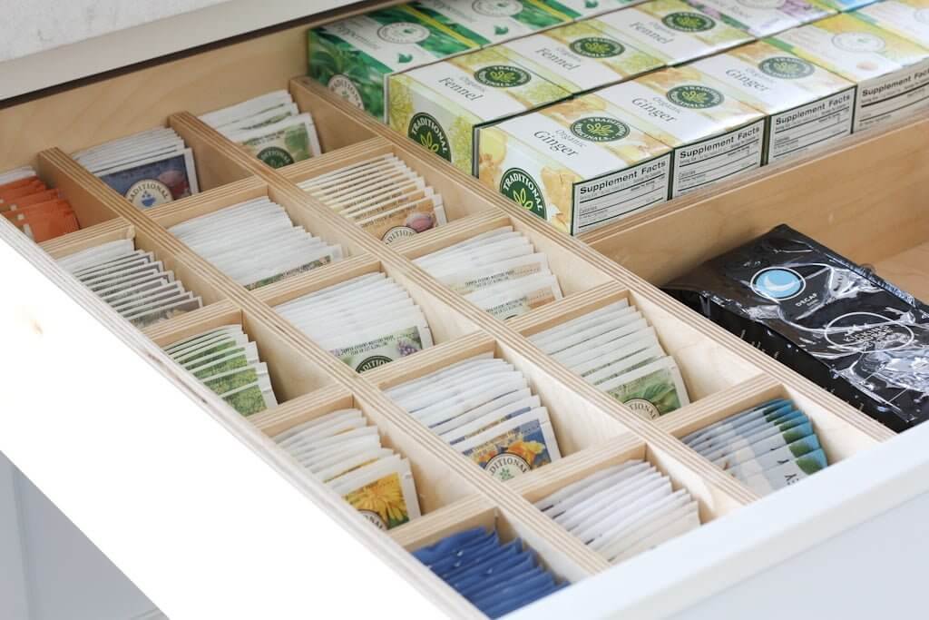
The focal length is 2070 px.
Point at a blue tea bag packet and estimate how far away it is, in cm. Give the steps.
Location: (450, 545)
Endpoints: (415, 557), (494, 532)
Apparent size = √((494 − 415)² + (557 − 532)²) = 83 px
Real size ≈ 6.1 cm
Distance = focal length × real size ÷ apparent size = 2070 × 6.1 ÷ 83 = 152.1 cm
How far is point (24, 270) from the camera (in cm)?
159.7
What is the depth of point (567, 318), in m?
1.777
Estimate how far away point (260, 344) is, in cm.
174.7
